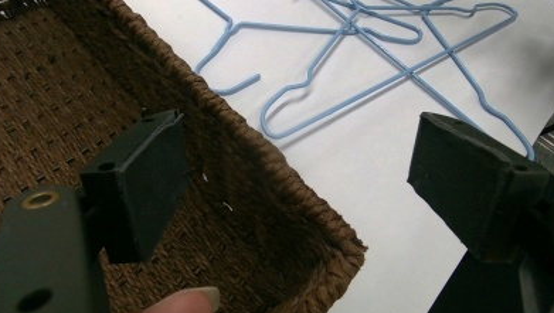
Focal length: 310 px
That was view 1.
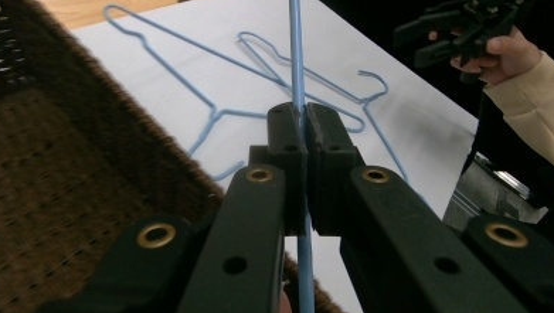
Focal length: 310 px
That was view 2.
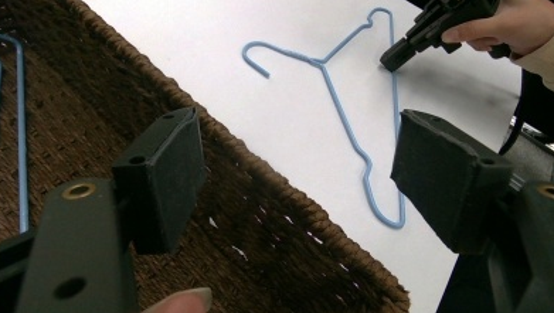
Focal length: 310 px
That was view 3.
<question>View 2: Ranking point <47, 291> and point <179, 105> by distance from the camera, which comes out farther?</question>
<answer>I'd go with point <179, 105>.</answer>
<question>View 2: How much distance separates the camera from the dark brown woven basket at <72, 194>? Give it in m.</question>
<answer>0.268 m or so.</answer>
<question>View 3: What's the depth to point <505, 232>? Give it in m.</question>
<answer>Maybe 0.072 m.</answer>
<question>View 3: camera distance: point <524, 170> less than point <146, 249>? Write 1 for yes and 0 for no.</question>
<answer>0</answer>
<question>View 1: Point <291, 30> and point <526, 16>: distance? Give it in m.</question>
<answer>Best guess: 0.331 m.</answer>
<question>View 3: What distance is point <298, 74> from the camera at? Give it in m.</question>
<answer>About 0.371 m from the camera.</answer>
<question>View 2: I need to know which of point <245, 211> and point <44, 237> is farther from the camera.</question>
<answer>Point <44, 237> is the farther one.</answer>
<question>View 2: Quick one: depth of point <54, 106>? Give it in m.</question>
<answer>I'd say 0.307 m.</answer>
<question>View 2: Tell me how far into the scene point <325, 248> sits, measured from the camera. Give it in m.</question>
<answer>Its depth is about 0.324 m.</answer>
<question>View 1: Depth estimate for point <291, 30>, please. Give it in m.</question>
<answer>Around 0.339 m.</answer>
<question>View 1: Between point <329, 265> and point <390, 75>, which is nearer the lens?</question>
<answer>Looks like point <329, 265>.</answer>
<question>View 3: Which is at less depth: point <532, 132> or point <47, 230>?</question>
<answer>The closer one is point <47, 230>.</answer>
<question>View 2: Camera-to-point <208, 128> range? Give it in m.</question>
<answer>Approximately 0.360 m.</answer>
